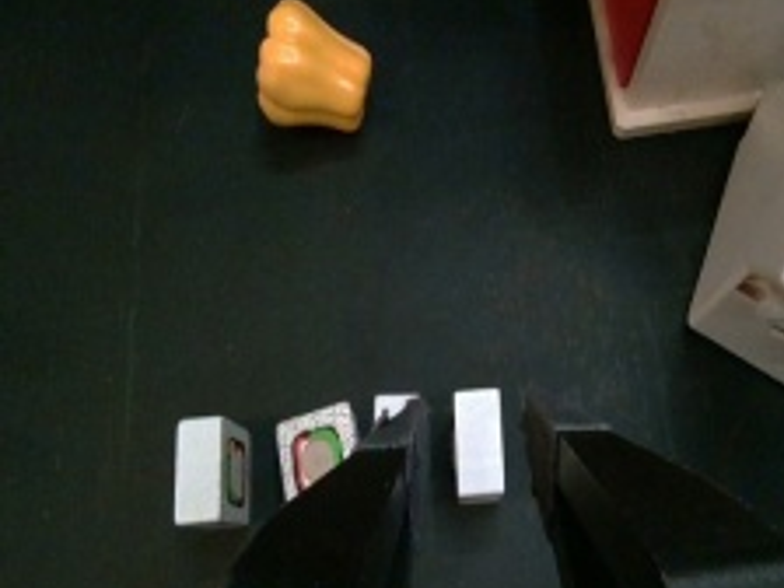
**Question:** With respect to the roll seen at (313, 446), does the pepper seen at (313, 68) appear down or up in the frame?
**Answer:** up

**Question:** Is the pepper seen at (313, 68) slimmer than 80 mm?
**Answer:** yes

